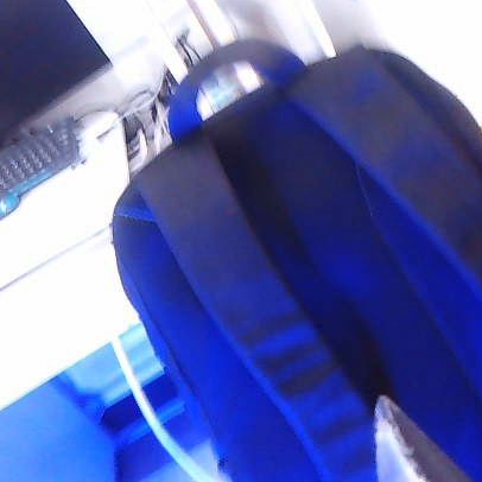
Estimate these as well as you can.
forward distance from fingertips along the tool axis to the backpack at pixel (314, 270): 26.0 centimeters
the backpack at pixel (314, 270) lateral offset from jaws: 7.1 centimeters right
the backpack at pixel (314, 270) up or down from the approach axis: down
